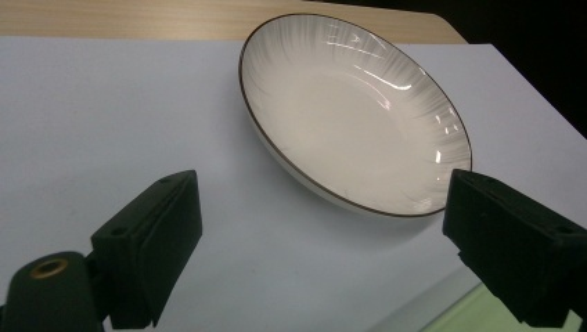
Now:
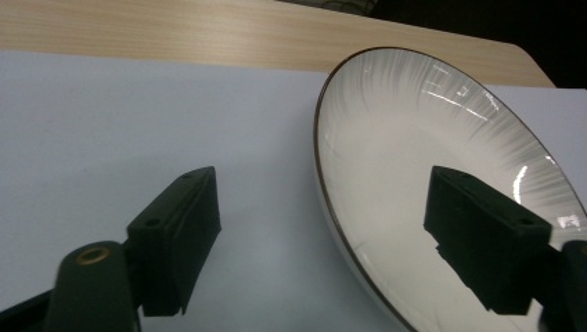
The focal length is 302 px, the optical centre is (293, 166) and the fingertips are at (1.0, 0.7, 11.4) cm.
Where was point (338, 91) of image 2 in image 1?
[262, 51]
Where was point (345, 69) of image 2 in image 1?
[264, 33]
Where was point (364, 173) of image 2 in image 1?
[294, 111]
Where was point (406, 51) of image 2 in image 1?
[316, 16]
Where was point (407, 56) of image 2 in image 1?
[317, 19]
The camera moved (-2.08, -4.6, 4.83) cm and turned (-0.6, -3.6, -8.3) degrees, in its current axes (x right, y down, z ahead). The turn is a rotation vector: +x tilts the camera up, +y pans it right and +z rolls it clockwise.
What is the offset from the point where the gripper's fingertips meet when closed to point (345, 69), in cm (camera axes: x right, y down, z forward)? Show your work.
Same point in image 1: (264, 33)
Lens distortion: small
Without the rotation = (264, 33) rotated by (0.6, 3.6, 8.3) degrees = (303, 28)
Shift in x = 303 - 345 = -42 px
Pixels from centre = 303 - 293 = 10 px
Depth = (focal length · move right - pixels from centre · move ahead) / shift = (302 · (-2.08) - 10 · 4.83) / (-42) = (-628.16 - 48.3) / (-42) = -676.46 / (-42) = 16.1 cm
Right of the camera = (x - centre x) · depth / focal length = (345 - 293) · 16.1 / 302 = 2.8 cm
Down from the camera = (y - centre y) · depth / focal length = (69 - 166) · 16.1 / 302 = -5.2 cm
From the fingertips = (right, down, depth) - fingertips = (2.8, -5.2, 16.1) - (1.0, 0.7, 11.4) = (1.8, -5.9, 4.7) cm
Between the fingers? no
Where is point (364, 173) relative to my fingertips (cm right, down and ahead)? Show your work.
Same point in image 1: (294, 111)
Lens distortion: small
Without the rotation = (294, 111) rotated by (0.6, 3.6, 8.3) degrees = (321, 110)
Shift in y = 110 - 173 = -63 px
Pixels from centre = 110 - 166 = -56 px
Depth = (focal length · move down - pixels from centre · move ahead) / shift = (302 · (-4.6) - (-56) · 4.83) / (-63) = (-1389.2 - (-270.48)) / (-63) = -1118.72 / (-63) = 17.8 cm
Right of the camera = (x - centre x) · depth / focal length = (364 - 293) · 17.8 / 302 = 4.2 cm
Down from the camera = (y - centre y) · depth / focal length = (173 - 166) · 17.8 / 302 = 0.4 cm
From the fingertips = (right, down, depth) - fingertips = (4.2, 0.4, 17.8) - (1.0, 0.7, 11.4) = (3.2, -0.3, 6.4) cm
Between the fingers? no
